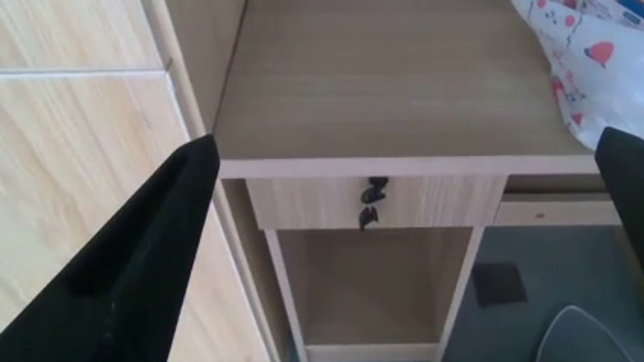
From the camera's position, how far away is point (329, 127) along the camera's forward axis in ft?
1.69

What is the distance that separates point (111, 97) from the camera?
43.4cm

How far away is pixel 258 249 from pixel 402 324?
0.38m

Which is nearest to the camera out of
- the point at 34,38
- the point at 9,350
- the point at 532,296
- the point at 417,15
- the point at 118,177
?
the point at 9,350

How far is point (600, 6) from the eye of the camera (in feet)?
1.55

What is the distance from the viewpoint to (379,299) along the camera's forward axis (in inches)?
38.08

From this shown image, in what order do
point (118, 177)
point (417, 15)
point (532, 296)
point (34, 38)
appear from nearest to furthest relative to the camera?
point (34, 38)
point (118, 177)
point (417, 15)
point (532, 296)

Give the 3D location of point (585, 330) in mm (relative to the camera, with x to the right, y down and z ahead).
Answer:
(546, 312, 1003)

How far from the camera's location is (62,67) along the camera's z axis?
1.351 feet

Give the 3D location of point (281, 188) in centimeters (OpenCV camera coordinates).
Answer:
(-4.3, 0.9, 53.7)

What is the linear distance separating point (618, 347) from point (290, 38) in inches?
35.47

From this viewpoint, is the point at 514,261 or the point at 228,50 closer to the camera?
the point at 228,50

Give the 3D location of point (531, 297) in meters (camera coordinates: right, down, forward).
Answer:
(0.451, 0.252, 1.050)

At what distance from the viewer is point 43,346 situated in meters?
0.08

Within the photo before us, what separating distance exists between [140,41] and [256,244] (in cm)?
35.5

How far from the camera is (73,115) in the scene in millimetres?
450

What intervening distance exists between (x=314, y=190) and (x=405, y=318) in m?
0.51

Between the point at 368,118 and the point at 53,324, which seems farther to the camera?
the point at 368,118

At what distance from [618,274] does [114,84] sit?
1.09 meters

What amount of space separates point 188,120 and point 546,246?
3.063ft

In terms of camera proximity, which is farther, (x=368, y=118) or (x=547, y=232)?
(x=547, y=232)

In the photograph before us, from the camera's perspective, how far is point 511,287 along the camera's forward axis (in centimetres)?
106.5

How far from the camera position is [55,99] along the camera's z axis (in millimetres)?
437
